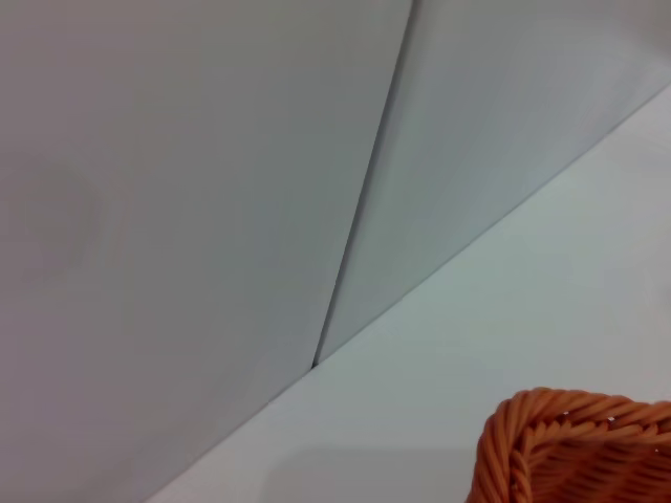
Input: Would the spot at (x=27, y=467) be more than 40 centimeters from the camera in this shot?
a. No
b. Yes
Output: a.
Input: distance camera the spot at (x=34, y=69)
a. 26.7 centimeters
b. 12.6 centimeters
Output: b.
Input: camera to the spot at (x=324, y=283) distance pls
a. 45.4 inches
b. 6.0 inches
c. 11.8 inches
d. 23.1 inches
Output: c.
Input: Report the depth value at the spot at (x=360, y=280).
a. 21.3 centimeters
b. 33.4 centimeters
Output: b.
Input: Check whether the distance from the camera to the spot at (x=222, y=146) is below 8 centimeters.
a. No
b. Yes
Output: a.
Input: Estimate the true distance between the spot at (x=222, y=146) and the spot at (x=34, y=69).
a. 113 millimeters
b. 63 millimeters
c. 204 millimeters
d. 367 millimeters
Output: b.
